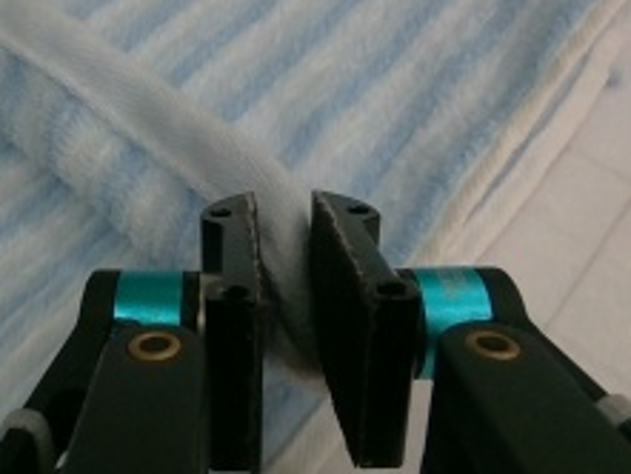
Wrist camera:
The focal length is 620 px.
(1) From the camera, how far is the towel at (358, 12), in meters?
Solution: 0.184 m.
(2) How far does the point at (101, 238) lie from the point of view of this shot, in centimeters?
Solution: 12.4 cm.
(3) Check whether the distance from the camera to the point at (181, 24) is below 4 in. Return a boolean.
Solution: False
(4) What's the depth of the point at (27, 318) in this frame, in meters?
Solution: 0.122 m.
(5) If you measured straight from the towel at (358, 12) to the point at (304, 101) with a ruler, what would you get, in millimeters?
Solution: 40 mm.
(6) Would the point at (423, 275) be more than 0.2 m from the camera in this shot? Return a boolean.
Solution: False
